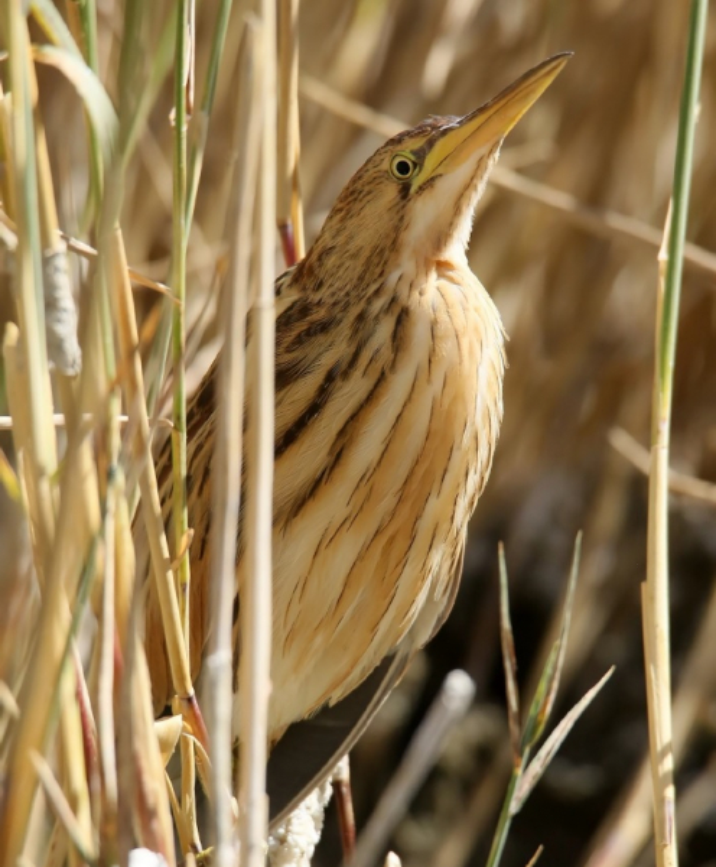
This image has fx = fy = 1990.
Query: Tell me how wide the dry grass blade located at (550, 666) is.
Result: approx. 0.2 in
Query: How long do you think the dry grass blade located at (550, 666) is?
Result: approx. 2.6 in
